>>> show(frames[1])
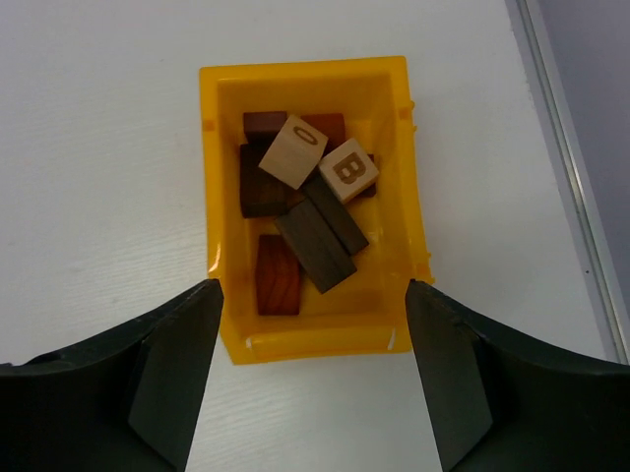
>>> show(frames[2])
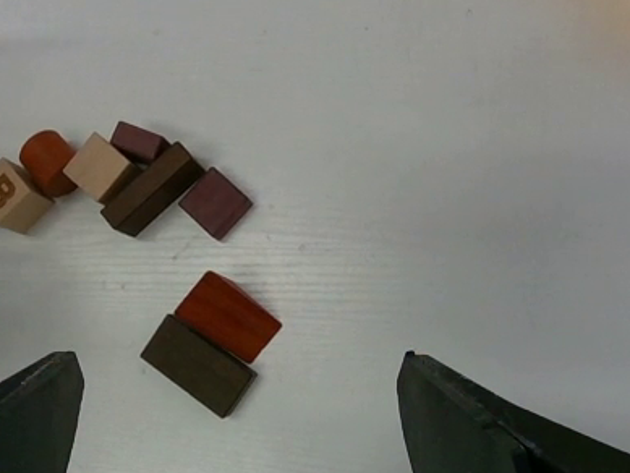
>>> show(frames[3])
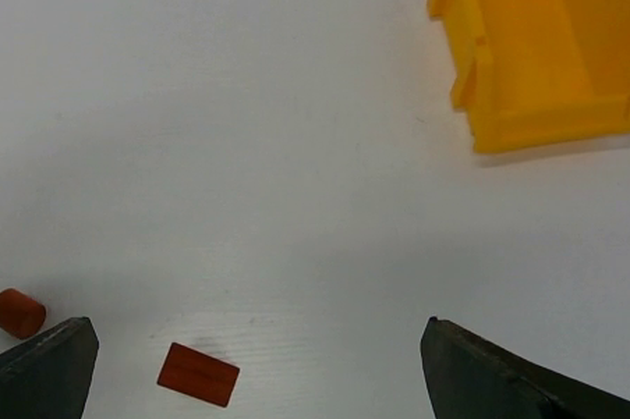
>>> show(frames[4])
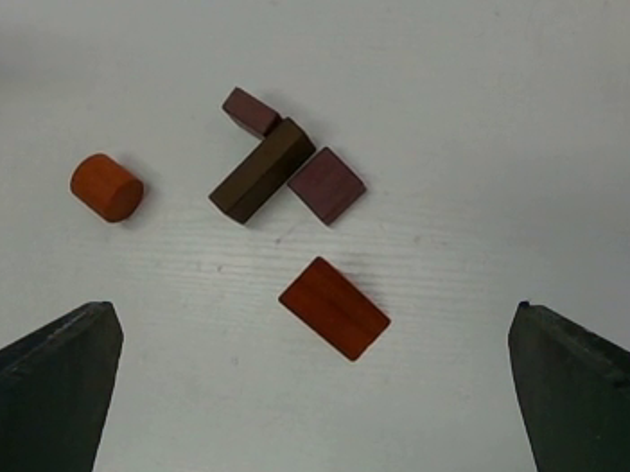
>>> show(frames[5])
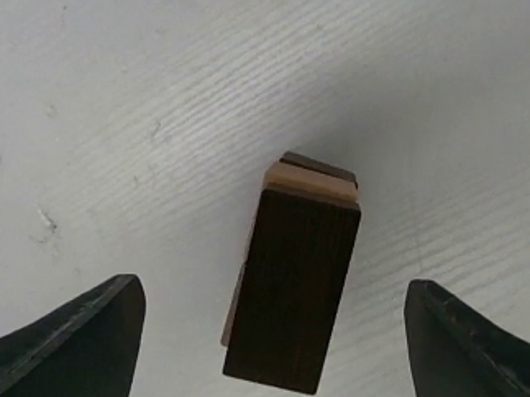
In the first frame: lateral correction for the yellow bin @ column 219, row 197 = Left
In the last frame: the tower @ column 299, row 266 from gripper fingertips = 0.039 metres
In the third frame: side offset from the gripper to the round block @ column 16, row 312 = 0.171 metres to the left
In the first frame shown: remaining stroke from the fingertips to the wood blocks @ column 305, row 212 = 0.096 metres
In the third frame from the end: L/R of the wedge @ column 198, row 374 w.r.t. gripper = Left
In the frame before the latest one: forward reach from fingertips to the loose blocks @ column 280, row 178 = 0.184 metres
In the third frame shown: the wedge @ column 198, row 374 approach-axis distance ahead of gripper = 0.098 metres
